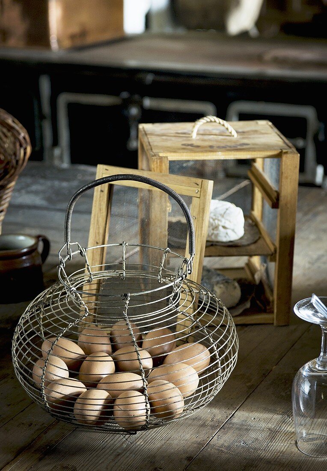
Edge to edge, the wire egg basket near (125,336) spans 25 cm.
Measured from the camera, the closer of the brown egg near (176,377) and the wooden crate near (264,189) is the brown egg.
The object referred to as the wooden crate near (264,189) is roughly 31 cm long.
From the camera's viewpoint, the farther of the white cheese round near (225,222) and the wire egg basket near (125,336) is the white cheese round.
The nearer to the camera, of the pile of brown eggs near (118,375) and the crate lid near (214,141), is the pile of brown eggs.
